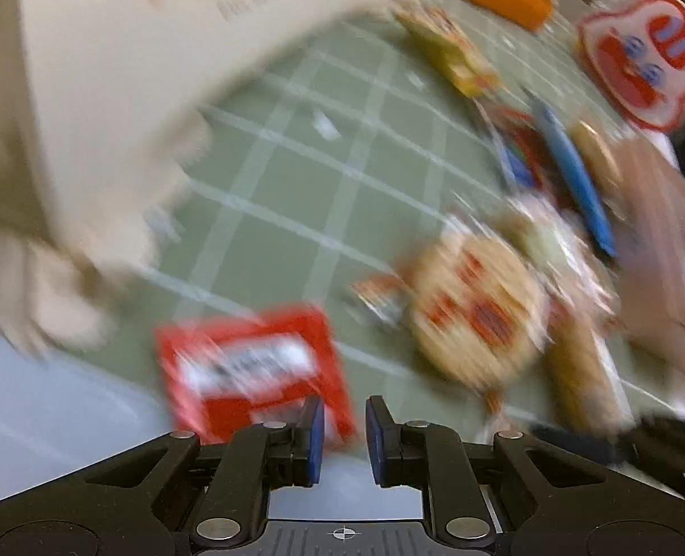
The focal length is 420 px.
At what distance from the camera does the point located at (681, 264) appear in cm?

about 25.4 centimeters

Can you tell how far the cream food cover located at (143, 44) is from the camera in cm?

about 14.1 centimeters

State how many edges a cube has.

A cube has twelve edges.

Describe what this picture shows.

A black two-fingered gripper reaches over a green cloth with pale grid lines, where a red packet, a round tan item with red marks and other colourful packets lie.

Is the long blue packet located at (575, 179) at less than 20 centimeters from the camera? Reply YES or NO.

NO

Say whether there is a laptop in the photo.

No, there isn't.

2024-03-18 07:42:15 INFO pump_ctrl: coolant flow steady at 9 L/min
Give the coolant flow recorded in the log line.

9 L/min

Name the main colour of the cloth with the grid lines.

Green

